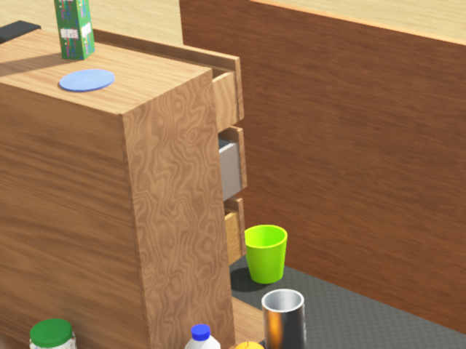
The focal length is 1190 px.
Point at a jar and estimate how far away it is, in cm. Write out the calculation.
Location: (52, 335)
Endpoints: (30, 333), (73, 333)
Size in pixels = 73 - 30 = 43 px
Physical size ~ 7.3 cm
Depth = focal length * physical size / size in pixels = 1190 * 7.3 / 43 = 202.0 cm
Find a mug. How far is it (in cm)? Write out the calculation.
Location: (284, 320)
Endpoints: (263, 320), (303, 318)
Size in pixels = sqrt((303 - 263)**2 + (320 - 318)**2) = 40 px
Physical size ~ 6.8 cm
Depth = focal length * physical size / size in pixels = 1190 * 6.8 / 40 = 202.3 cm
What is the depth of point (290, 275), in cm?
231.6
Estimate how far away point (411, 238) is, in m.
2.383
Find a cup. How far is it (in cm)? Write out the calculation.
Location: (266, 253)
Endpoints: (266, 225), (266, 283)
Size in pixels = 283 - 225 = 58 px
Physical size ~ 11.4 cm
Depth = focal length * physical size / size in pixels = 1190 * 11.4 / 58 = 233.9 cm
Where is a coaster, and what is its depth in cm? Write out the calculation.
Location: (87, 81)
Endpoints: (59, 84), (114, 76)
Size in pixels = sqrt((114 - 59)**2 + (84 - 76)**2) = 56 px
Physical size ~ 8.5 cm
Depth = focal length * physical size / size in pixels = 1190 * 8.5 / 56 = 180.6 cm
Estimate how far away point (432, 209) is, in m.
2.316
